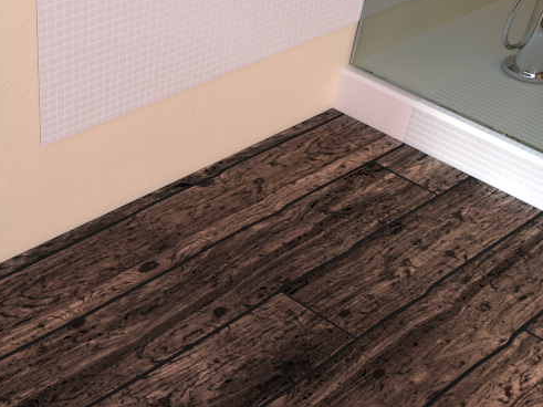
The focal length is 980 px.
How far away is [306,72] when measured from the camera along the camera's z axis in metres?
2.65

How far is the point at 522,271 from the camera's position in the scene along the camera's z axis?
231 cm

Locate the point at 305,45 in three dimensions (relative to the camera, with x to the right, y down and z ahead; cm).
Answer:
(8, -40, 258)

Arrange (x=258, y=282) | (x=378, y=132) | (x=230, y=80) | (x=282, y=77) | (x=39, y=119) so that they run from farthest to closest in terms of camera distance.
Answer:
1. (x=378, y=132)
2. (x=282, y=77)
3. (x=230, y=80)
4. (x=258, y=282)
5. (x=39, y=119)

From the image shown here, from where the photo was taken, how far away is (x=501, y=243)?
2392mm

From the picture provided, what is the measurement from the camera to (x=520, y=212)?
8.25ft

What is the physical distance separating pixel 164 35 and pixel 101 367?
0.73 meters

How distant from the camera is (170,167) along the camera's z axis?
240 centimetres

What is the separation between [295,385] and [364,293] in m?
0.34

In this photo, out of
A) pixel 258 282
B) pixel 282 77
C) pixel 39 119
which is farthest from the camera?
pixel 282 77

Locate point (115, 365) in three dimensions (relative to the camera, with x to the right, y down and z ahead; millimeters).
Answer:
(-305, 317, 1887)

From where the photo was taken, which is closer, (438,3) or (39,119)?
(39,119)

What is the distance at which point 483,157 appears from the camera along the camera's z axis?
258 centimetres

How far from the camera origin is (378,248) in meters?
2.32

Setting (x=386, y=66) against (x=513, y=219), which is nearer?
(x=513, y=219)

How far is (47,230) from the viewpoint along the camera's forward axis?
2.16 m

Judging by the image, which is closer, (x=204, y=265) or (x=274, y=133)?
(x=204, y=265)

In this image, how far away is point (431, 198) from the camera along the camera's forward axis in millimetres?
2522

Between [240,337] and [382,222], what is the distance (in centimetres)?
57

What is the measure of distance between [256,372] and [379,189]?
0.76 meters

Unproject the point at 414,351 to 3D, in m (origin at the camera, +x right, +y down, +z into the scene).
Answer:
(0.29, 0.30, 2.04)

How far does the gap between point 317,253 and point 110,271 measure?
483 millimetres

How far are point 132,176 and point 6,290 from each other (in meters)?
0.44
